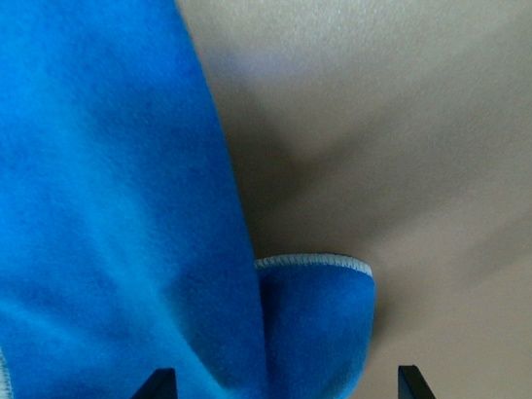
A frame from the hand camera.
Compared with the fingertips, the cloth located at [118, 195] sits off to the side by 6 centimetres left.
